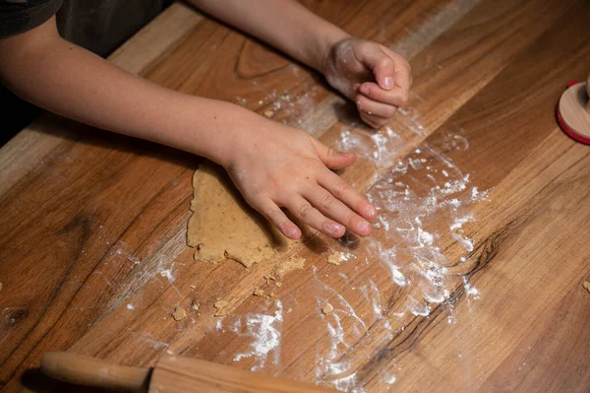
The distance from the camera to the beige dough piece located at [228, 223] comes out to 73.9 centimeters.
